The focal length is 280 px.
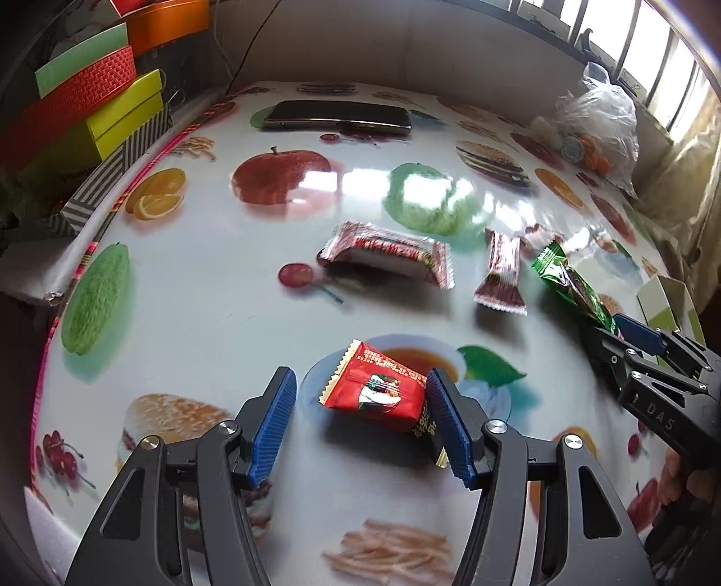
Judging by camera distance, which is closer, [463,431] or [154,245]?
[463,431]

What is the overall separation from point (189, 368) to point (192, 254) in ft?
0.252

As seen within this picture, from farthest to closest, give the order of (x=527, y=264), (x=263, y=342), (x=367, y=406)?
(x=527, y=264)
(x=263, y=342)
(x=367, y=406)

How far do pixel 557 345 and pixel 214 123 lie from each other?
409mm

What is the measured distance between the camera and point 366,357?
12.3cm

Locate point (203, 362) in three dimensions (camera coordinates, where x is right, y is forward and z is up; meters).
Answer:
(-0.079, 0.124, -0.031)

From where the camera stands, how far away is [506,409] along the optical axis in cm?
12.6

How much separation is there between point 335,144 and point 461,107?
0.274 meters

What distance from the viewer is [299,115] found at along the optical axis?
0.250 meters

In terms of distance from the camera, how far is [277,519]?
92mm

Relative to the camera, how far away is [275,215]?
0.578 ft

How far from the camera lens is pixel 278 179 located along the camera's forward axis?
7.77 inches

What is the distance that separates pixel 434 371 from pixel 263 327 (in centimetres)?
8.7

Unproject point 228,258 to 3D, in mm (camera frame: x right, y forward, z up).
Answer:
(-80, 156, 28)

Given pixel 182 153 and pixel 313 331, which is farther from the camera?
pixel 182 153

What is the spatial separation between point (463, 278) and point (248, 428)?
0.145 metres

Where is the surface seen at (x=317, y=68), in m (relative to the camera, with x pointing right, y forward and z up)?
(-0.070, 0.341, 0.396)

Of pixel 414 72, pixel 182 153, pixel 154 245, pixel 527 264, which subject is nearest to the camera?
pixel 154 245

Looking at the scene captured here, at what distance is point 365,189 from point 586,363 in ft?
0.686

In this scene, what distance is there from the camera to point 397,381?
0.376 feet

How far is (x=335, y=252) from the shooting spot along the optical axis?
153 mm

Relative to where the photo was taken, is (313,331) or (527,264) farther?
(527,264)

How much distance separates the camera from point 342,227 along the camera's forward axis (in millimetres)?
163
